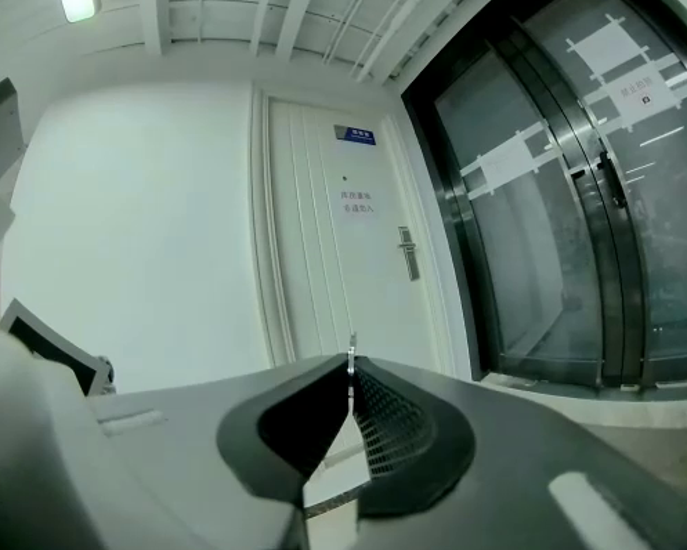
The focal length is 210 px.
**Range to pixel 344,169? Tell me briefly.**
Estimated at 111.4 cm.

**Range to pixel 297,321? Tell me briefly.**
Estimated at 92.6 cm.

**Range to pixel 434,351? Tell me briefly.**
Estimated at 119.0 cm.

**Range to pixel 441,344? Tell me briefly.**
Estimated at 117.7 cm.

